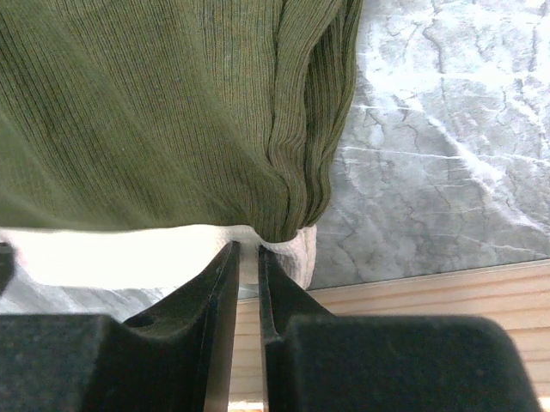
### Measure the sideways offset of the green fabric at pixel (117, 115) from the jaws.
left by 0.041 meters

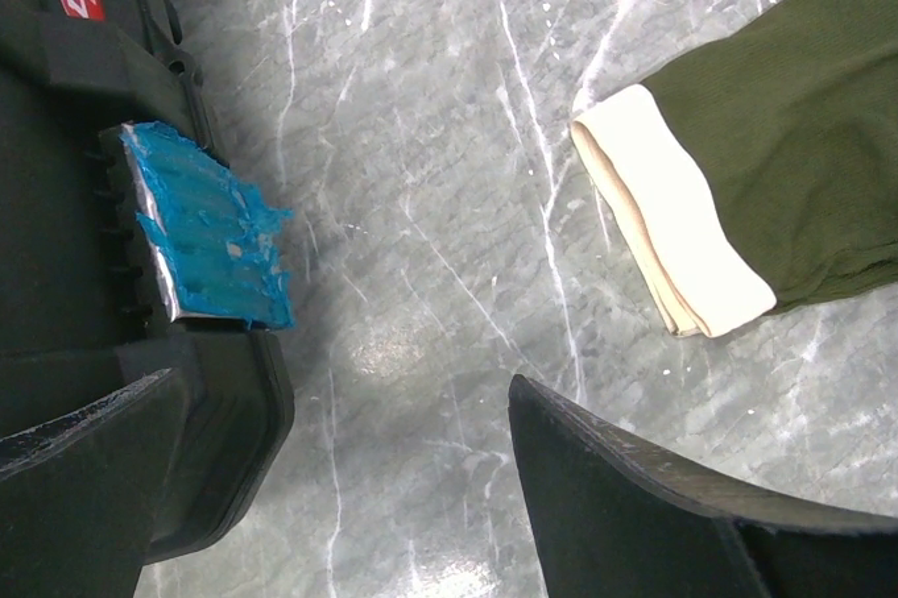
### Measure the sideways offset of the green fabric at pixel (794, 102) from the jaws.
right by 0.213 meters

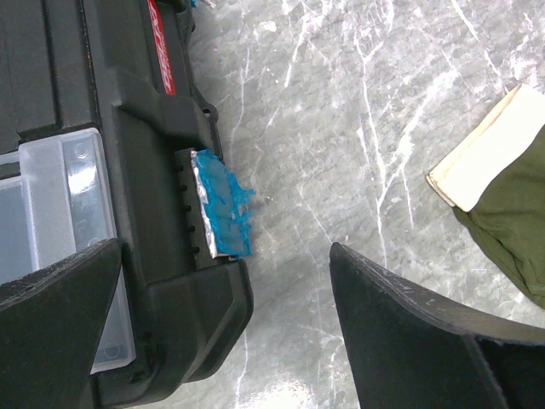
### Measure the sideways offset of the green fabric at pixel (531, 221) from the jaws.
right by 0.268 meters

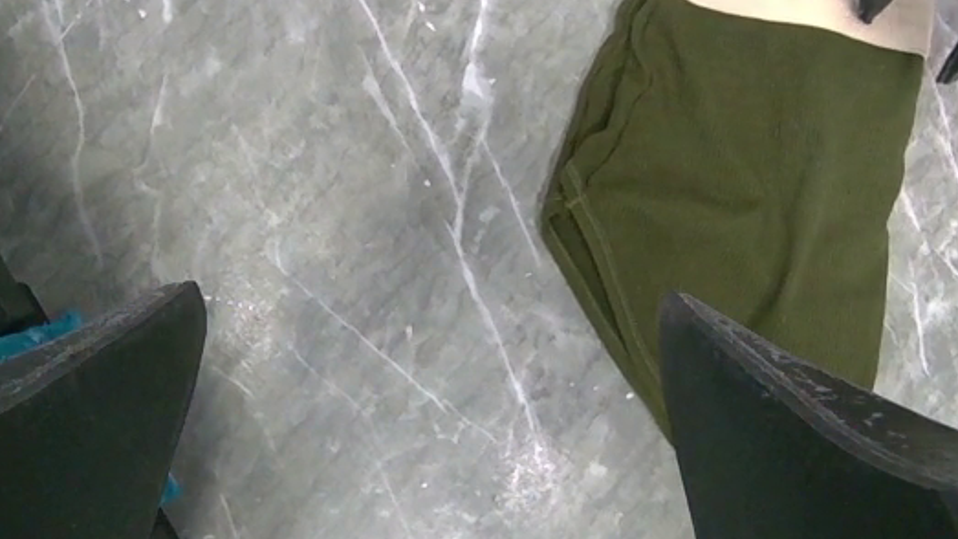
### Measure the sideways offset of the green fabric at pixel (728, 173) from the jaws.
right by 0.121 meters

